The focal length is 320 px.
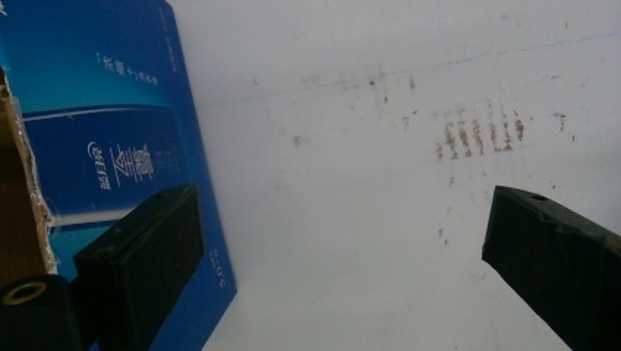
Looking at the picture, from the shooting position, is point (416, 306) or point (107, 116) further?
point (416, 306)

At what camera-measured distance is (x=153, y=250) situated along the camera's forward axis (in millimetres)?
71

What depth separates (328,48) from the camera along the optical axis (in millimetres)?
254

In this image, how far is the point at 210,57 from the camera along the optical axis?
0.850 feet

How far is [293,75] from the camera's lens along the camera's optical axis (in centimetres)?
25.8

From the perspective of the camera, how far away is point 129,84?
17.3cm

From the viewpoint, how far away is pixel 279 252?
277 millimetres

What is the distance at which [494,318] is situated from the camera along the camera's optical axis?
0.911ft

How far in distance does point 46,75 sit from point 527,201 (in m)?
0.164

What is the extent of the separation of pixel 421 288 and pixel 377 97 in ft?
0.555

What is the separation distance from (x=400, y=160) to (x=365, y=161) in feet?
0.095

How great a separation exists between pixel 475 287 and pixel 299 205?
16.9cm

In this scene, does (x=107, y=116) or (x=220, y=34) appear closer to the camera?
(x=107, y=116)

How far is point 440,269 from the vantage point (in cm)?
27.4

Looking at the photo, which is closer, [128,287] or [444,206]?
[128,287]

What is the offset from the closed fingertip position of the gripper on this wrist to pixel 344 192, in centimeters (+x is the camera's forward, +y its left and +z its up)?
(15.5, -1.9, -0.6)

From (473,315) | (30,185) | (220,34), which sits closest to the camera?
(30,185)

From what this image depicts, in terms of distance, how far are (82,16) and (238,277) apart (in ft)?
0.713

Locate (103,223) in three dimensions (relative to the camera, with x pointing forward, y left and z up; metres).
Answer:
(0.135, 0.089, -0.020)

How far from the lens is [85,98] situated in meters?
0.137

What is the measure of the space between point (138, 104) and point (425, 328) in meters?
0.285

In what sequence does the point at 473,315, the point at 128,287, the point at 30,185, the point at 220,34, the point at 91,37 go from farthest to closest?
the point at 473,315
the point at 220,34
the point at 91,37
the point at 30,185
the point at 128,287

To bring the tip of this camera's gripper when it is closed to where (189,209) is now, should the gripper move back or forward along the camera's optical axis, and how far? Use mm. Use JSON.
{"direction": "back", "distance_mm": 25}

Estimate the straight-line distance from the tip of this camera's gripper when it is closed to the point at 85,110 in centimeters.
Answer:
11.4

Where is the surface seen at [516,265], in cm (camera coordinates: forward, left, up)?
(8.2, -5.3, -2.3)

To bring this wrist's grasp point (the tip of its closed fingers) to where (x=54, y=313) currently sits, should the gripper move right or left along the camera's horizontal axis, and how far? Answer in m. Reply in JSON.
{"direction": "left", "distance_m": 0.052}

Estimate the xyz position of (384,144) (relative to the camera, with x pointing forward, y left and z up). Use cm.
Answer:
(26.2, -6.0, 2.6)
